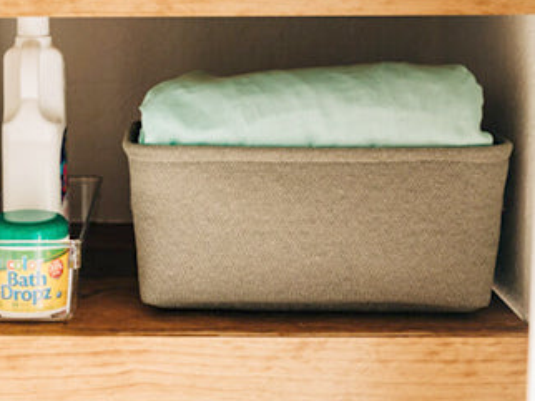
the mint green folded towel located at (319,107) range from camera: 1.43 metres.
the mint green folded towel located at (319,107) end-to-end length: 0.29 metres.
